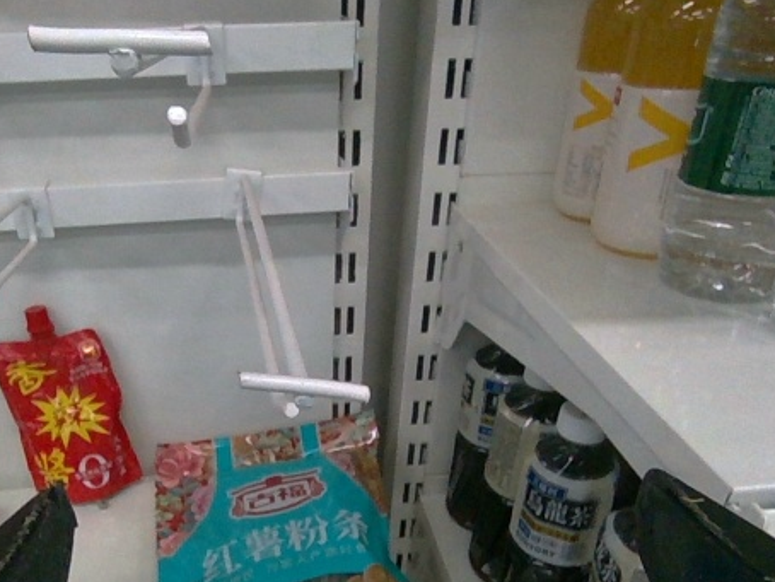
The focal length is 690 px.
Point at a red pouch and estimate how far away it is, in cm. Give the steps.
Pixel: (58, 383)
Endpoints: (15, 422), (118, 384)
Span in the image = √((118 - 15)² + (422 - 384)²) = 110 px
Actual span ≈ 9.0 cm
Distance from the camera = focal length × actual span / span in the image = 690 × 9.0 / 110 = 56.5 cm
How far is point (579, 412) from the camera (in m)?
0.437
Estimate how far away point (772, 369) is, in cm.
31.9
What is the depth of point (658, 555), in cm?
9.5
